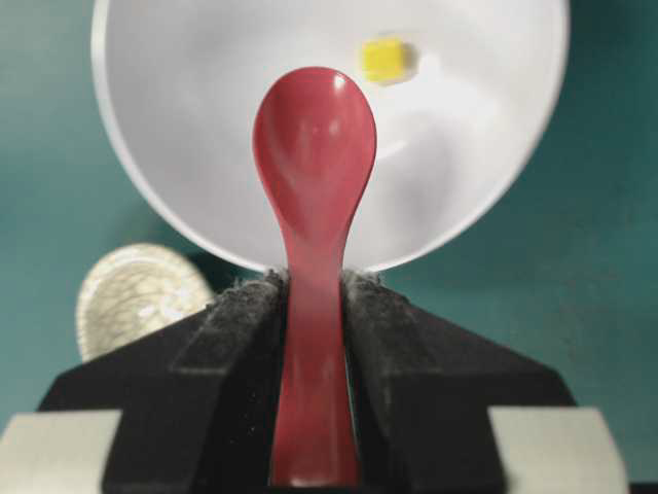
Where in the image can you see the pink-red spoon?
(314, 144)

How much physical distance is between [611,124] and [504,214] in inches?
2.11

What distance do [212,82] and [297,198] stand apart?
11.3 cm

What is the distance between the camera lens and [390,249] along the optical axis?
9.08 inches

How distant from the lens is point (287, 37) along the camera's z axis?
26.6 centimetres

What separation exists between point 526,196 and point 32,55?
0.225 meters

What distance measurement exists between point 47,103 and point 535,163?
215mm

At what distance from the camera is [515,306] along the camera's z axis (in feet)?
0.926

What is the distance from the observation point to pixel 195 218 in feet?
0.773

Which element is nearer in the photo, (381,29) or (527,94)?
(527,94)

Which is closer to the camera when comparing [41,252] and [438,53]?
[438,53]

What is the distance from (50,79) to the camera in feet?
0.985

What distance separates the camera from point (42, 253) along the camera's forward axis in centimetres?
31.7

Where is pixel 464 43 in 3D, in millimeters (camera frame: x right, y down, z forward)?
(52, -80, 250)

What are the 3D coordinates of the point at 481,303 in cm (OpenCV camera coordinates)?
(6.7, 2.0, 28.5)

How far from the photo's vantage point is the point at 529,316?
0.925 ft

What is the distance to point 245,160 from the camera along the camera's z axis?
10.38 inches
